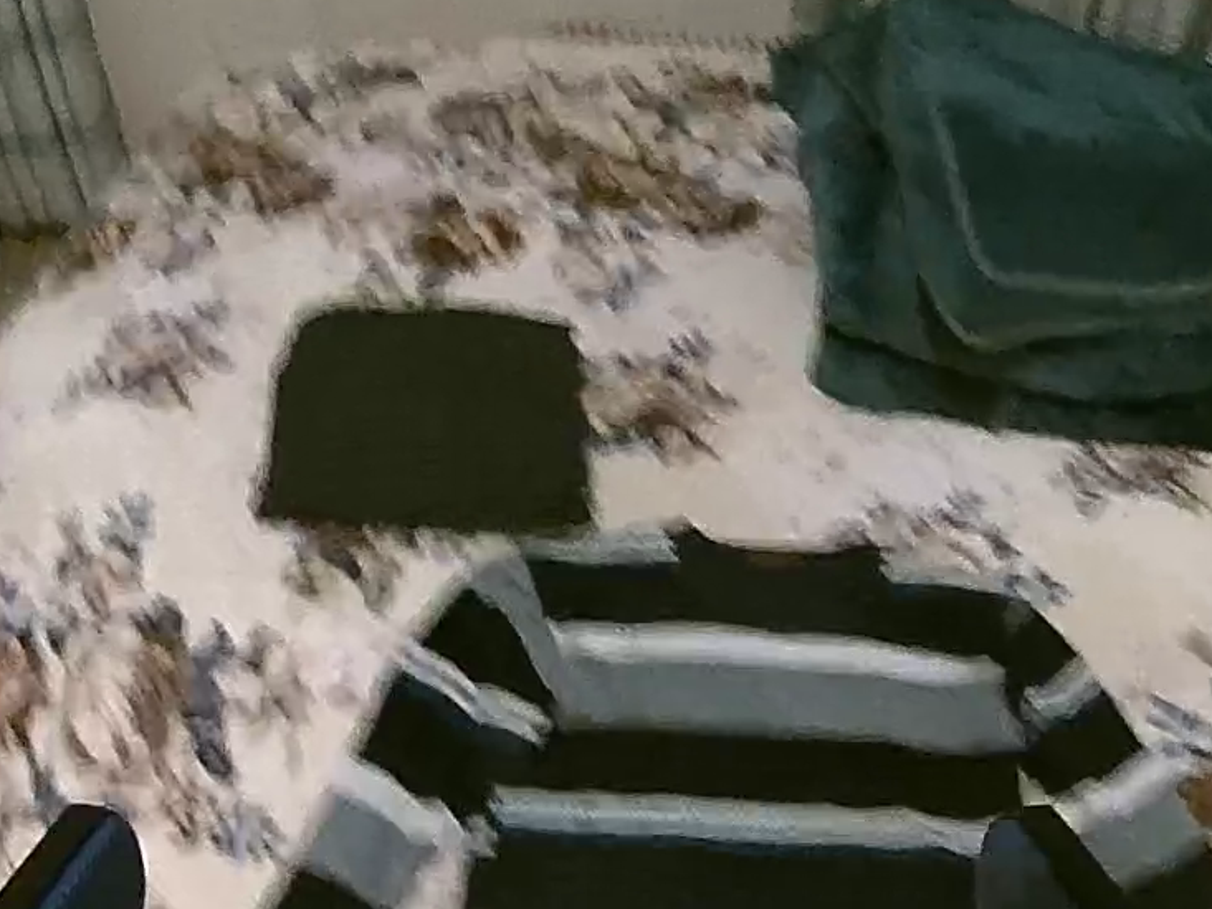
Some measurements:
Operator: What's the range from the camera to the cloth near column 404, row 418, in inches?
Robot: Depth: 37.9 in.
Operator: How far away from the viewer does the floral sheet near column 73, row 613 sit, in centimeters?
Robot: 91.1 cm or so.
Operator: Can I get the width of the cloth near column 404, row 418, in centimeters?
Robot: It measures about 30.7 cm.
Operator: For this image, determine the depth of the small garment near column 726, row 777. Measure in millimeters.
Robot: 795 mm or so.
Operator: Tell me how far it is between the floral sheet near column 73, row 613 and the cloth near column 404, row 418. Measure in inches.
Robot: Just about 15.0 in.
